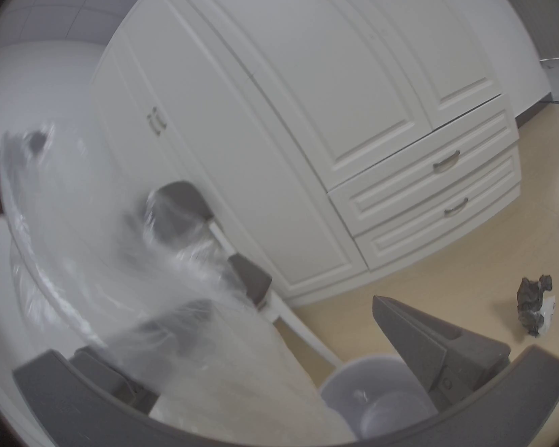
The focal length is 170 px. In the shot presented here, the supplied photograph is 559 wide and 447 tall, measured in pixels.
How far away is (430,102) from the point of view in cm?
33.9

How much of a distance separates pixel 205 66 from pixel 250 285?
0.683 metres

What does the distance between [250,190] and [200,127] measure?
29.2 centimetres

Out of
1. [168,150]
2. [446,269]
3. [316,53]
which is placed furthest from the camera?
[168,150]

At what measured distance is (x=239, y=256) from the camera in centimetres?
58.6

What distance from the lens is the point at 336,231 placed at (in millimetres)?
596

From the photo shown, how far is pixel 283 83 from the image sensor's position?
424 mm

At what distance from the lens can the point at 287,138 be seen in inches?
19.54

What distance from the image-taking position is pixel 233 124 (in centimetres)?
51.1

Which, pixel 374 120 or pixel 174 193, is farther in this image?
pixel 174 193

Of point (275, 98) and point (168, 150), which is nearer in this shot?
point (275, 98)

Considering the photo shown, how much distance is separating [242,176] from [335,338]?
673 mm

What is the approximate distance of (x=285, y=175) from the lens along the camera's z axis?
0.551 m

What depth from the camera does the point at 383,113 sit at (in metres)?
0.398

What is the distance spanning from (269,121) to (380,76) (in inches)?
14.16

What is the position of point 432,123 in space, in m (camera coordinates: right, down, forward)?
(0.460, -0.297, 0.365)

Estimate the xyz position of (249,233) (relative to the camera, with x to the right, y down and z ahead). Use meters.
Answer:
(-0.119, 0.039, 0.685)

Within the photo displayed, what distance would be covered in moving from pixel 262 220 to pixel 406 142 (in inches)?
21.44

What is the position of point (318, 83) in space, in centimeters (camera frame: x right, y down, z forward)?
(10.8, -40.0, 40.5)

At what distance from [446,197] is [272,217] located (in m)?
0.624

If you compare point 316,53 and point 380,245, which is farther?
point 380,245

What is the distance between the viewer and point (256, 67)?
16.31 inches

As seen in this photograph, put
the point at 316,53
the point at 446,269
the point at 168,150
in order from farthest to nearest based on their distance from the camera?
the point at 168,150
the point at 446,269
the point at 316,53
